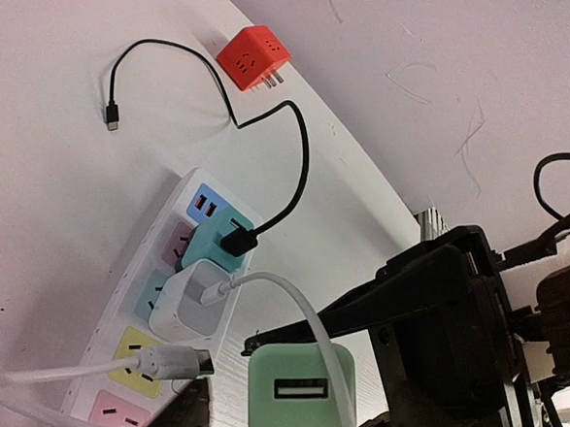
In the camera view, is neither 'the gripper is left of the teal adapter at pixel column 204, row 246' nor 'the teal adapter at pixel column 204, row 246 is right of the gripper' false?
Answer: no
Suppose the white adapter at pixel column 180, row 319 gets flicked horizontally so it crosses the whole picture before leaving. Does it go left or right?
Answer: right
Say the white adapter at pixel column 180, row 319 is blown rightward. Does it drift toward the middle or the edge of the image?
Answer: the middle
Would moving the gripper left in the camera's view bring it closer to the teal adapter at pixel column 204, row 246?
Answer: yes
